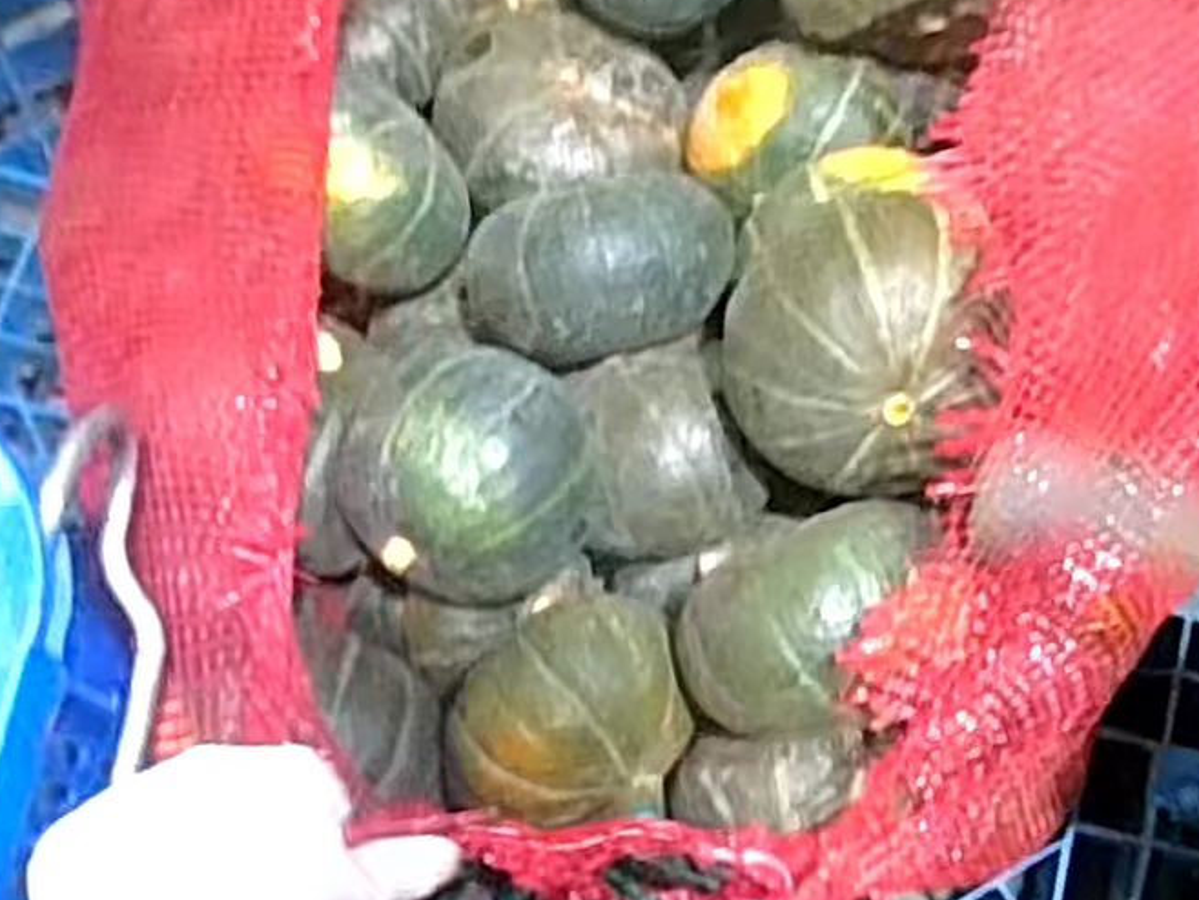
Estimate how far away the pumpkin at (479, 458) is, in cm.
46.8
